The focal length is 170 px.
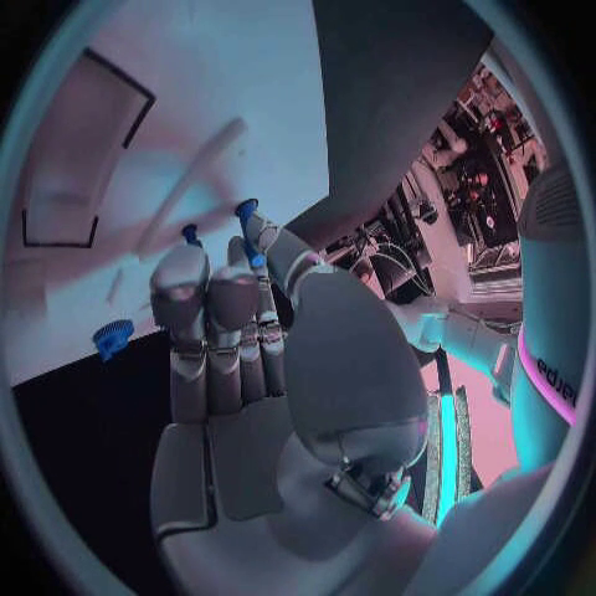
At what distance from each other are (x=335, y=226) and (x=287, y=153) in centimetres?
31.2

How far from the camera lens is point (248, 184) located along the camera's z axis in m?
0.114

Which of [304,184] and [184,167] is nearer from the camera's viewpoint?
[184,167]

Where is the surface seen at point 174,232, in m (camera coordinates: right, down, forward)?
(-0.088, -0.039, 0.102)

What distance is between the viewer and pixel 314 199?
203mm

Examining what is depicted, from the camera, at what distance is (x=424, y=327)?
1.170ft

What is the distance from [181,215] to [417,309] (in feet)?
1.624

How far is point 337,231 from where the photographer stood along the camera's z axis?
44.9 cm

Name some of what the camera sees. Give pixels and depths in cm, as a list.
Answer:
- slim blue peg (246, 214): 12.1 cm
- board (162, 163): 5.7 cm

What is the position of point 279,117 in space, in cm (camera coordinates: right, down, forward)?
(-0.8, -8.6, 7.7)

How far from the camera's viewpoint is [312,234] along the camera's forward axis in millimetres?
340

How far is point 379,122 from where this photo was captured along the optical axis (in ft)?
0.379

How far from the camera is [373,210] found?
1.457ft

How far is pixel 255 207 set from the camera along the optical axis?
127 millimetres

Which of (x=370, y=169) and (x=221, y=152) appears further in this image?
(x=370, y=169)

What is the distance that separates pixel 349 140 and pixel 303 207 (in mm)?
95

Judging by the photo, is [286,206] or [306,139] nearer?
[306,139]

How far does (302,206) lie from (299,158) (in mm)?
84
